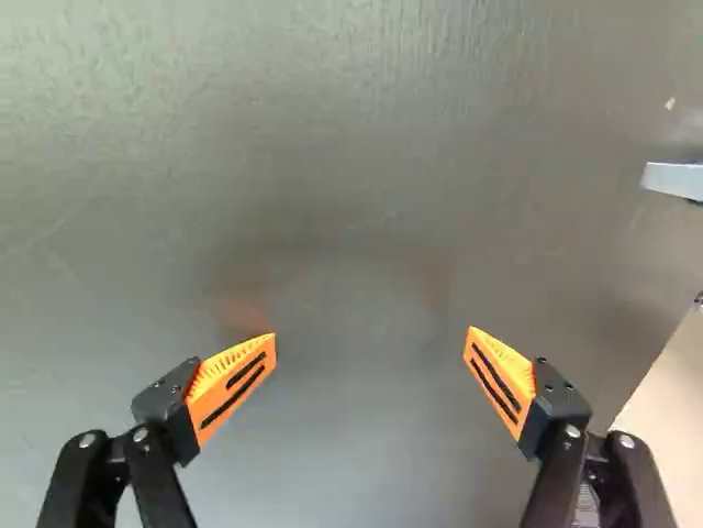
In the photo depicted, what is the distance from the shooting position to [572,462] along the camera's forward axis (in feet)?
0.295

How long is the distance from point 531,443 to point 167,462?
14.2 cm

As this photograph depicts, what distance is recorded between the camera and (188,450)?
10.8 cm

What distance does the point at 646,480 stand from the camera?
0.273ft

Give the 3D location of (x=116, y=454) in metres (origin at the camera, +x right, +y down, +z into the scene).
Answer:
(-0.088, 0.065, 0.092)

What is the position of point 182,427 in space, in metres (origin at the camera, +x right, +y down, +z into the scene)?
(-0.072, 0.061, 0.105)

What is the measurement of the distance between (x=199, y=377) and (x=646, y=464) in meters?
0.185

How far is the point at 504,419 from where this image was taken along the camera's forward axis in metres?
0.133

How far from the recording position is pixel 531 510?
3.00 inches

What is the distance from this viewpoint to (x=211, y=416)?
124mm

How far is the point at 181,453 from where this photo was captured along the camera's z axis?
0.094 metres

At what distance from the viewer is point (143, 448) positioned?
0.290 feet

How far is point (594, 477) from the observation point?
10.1 cm

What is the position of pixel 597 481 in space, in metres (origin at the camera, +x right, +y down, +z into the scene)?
(0.094, 0.081, 0.100)
